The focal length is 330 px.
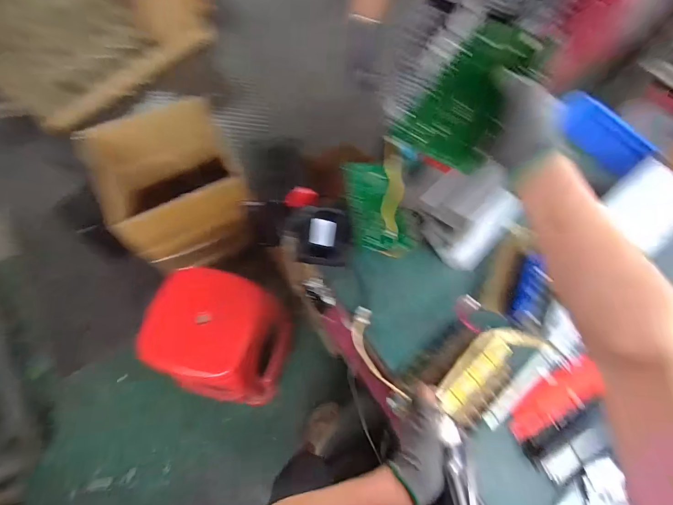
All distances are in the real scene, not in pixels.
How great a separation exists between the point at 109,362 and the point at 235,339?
71.6 cm

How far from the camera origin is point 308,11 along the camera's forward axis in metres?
1.422

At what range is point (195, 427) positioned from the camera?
127.7cm

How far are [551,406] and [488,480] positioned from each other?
0.571 feet

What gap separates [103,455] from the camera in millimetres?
1178

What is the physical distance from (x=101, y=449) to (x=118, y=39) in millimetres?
1833

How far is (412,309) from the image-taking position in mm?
679

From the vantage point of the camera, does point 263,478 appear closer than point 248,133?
Yes

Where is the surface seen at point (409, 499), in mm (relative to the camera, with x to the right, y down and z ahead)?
(89, 301, 406)

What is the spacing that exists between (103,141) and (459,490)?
54.77 inches

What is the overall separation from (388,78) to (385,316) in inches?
25.26

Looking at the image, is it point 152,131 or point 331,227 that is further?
point 152,131

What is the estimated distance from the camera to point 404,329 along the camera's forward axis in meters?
0.674

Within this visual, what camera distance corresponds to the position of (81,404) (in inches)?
46.82

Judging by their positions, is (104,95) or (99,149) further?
(104,95)

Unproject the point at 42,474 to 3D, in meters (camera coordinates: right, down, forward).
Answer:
(-0.958, 0.724, 1.085)

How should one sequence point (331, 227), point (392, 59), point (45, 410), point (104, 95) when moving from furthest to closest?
point (104, 95), point (45, 410), point (392, 59), point (331, 227)

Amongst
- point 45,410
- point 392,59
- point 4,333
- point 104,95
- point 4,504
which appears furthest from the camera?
point 104,95

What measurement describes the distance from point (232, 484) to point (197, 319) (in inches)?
29.86

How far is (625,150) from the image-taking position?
108.6 cm

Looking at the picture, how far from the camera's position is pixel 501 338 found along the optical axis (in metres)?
0.626

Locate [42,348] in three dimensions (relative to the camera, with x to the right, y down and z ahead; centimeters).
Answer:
(-116.5, 37.9, 131.9)

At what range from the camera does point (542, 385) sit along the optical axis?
0.616 meters
